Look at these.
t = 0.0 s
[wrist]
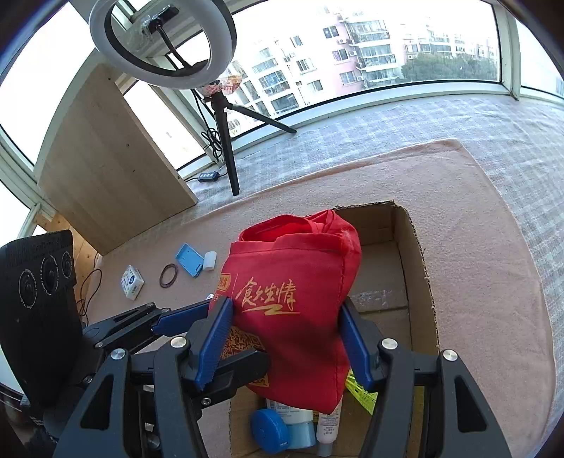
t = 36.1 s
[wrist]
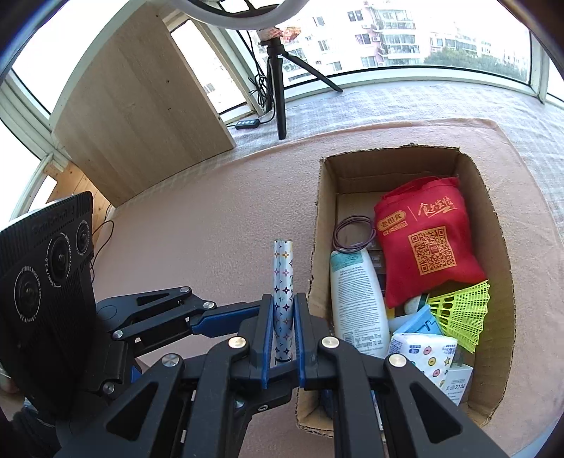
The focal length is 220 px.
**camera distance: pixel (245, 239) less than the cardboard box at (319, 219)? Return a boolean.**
false

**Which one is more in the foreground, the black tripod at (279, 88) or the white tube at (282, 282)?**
white tube

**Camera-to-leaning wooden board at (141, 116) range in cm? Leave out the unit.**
35.2

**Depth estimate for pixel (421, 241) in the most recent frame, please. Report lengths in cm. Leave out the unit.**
15.5

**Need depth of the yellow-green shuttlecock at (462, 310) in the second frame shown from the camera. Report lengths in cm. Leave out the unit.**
11.9

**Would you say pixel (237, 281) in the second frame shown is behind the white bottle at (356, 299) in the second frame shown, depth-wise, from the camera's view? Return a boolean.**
true

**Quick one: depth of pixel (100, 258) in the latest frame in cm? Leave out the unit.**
51.6

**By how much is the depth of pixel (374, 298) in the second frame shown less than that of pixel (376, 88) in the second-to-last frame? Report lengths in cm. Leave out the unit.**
20.8

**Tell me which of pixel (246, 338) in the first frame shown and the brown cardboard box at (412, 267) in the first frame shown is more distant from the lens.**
brown cardboard box at (412, 267) in the first frame shown

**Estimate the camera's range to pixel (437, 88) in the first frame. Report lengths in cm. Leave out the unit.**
31.9

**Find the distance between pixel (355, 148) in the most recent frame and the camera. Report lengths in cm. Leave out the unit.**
29.6

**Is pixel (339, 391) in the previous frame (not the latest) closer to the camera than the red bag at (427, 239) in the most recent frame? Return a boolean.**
true

